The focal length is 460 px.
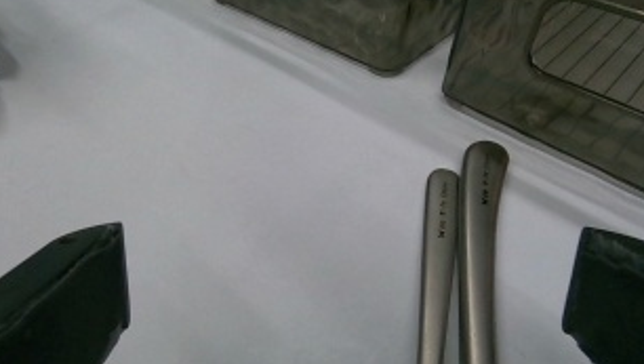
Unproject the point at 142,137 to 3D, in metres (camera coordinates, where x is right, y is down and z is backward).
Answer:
(-0.084, -0.021, -0.211)

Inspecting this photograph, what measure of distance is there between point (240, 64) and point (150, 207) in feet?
0.349

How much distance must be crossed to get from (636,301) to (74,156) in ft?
0.687

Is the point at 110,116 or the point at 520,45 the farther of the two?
the point at 110,116

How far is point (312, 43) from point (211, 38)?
0.061m

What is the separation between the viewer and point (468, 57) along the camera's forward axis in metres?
0.205

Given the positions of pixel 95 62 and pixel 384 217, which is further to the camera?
pixel 95 62

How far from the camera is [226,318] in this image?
0.147 m

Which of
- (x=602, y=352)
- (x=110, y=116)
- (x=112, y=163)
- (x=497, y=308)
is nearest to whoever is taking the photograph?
(x=602, y=352)

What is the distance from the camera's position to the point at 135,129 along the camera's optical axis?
21.5 cm

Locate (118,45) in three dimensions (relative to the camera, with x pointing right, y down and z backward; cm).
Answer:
(-12.1, -8.1, -27.0)

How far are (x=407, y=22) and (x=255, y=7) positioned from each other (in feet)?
0.335

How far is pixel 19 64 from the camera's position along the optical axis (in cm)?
25.9

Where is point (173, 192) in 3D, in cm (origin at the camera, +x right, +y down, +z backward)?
(-6.1, 0.4, -18.6)

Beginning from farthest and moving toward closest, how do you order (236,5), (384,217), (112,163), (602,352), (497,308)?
(236,5) > (112,163) > (384,217) > (497,308) > (602,352)

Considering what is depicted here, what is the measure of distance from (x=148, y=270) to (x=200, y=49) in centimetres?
15.0

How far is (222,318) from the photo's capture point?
147mm

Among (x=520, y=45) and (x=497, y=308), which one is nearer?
(x=497, y=308)

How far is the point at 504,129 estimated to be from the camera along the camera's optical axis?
211mm

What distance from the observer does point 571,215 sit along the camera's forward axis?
176 millimetres

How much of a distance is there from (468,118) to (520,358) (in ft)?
0.375

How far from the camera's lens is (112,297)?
74 mm

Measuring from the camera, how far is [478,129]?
211 millimetres
